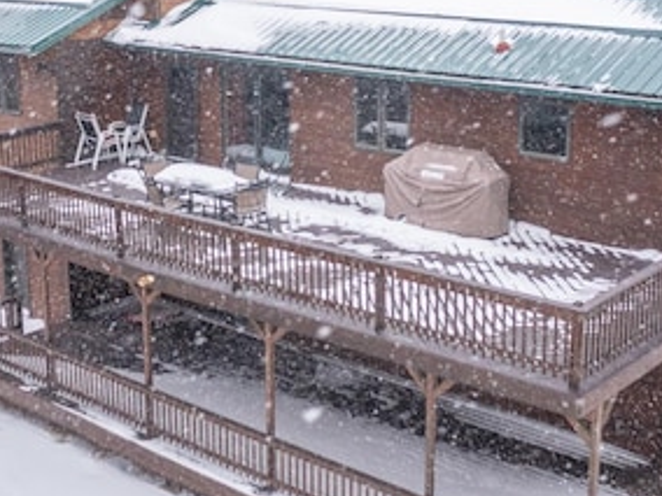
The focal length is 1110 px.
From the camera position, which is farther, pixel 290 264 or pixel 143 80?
pixel 143 80

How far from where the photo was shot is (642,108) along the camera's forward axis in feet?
46.7

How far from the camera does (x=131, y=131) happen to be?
67.0 feet

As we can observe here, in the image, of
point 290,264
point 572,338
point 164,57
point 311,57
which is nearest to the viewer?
point 572,338

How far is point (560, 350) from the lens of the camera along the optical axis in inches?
478

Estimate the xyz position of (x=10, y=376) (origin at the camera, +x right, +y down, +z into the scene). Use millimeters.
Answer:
(-5377, 2148, 18548)

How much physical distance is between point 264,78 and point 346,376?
5437 millimetres

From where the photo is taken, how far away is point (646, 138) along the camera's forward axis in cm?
1513

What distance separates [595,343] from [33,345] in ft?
32.6

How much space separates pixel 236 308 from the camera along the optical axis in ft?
47.3

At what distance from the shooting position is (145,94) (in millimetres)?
21205

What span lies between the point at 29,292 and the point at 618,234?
38.4ft

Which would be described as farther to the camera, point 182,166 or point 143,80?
point 143,80

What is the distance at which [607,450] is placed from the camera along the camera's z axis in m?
15.7

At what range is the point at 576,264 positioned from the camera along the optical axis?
14.9 m

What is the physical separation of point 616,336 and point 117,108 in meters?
11.9

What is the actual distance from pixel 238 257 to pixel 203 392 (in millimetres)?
4150

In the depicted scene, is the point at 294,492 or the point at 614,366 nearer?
the point at 614,366

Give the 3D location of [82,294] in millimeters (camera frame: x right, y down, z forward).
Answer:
(-4630, 868, 20600)

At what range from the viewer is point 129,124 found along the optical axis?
20910 millimetres

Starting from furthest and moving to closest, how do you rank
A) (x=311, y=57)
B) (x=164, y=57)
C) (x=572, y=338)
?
1. (x=164, y=57)
2. (x=311, y=57)
3. (x=572, y=338)

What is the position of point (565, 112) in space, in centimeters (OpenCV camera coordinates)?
(331, -191, 1574)

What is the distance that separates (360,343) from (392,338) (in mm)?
474
